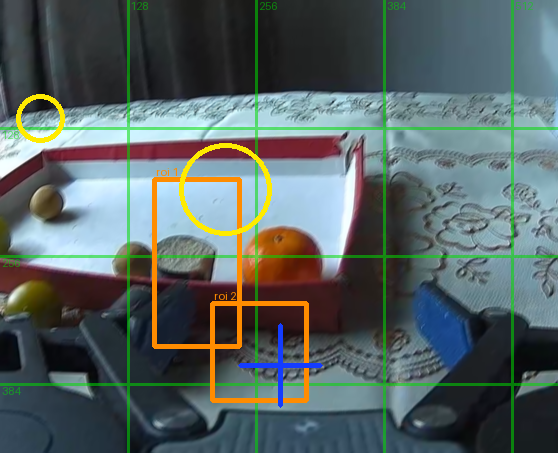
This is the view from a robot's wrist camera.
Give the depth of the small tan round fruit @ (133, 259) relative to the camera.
9.9 inches

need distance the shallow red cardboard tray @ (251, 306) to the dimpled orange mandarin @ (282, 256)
1.2 inches

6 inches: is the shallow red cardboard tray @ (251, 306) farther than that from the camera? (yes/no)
yes

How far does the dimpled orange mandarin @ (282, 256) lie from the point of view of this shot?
8.8 inches

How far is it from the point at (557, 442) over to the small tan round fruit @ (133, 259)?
9.5 inches

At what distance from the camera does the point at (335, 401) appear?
7.1 inches

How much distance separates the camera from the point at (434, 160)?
15.5 inches

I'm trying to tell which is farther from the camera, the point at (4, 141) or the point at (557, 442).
the point at (4, 141)

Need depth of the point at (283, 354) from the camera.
8.2 inches

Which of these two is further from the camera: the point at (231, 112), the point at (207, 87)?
the point at (207, 87)

